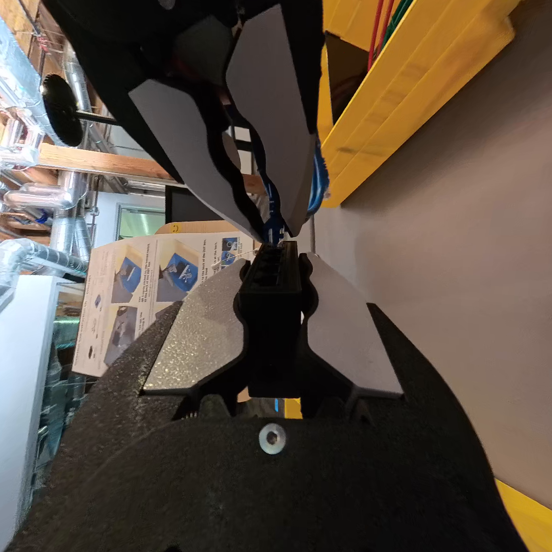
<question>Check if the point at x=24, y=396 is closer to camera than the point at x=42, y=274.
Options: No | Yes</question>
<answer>Yes</answer>
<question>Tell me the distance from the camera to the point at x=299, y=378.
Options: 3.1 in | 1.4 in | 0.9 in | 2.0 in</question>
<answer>3.1 in</answer>
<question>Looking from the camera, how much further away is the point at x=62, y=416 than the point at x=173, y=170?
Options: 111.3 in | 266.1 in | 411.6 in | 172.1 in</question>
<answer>111.3 in</answer>
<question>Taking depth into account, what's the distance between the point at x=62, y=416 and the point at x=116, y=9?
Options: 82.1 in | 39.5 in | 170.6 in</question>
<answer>170.6 in</answer>
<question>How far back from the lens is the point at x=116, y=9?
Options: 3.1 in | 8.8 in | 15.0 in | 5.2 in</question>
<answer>3.1 in</answer>
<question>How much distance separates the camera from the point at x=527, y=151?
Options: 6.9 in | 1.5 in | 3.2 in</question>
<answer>6.9 in</answer>
